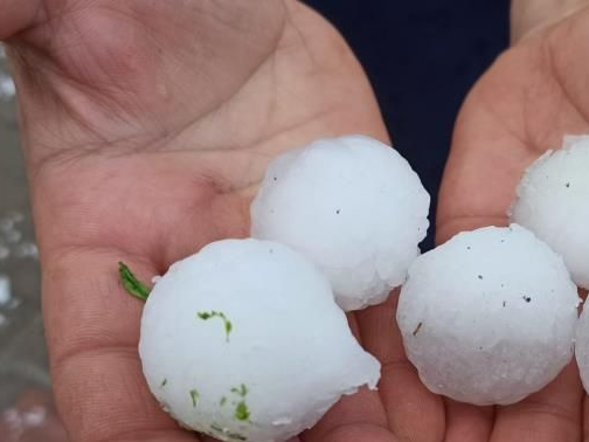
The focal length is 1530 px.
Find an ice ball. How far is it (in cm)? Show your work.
Pixel: (248, 343)
Edges: (145, 308), (374, 385)
Apparent size = √((374 - 145)² + (385 - 308)²) = 242 px
True size ≈ 5.3 cm
Depth = focal length × true size / apparent size = 1530 × 5.3 / 242 = 33.5 cm
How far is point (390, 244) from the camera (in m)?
0.37
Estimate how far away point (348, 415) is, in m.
0.35
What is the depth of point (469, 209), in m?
0.41
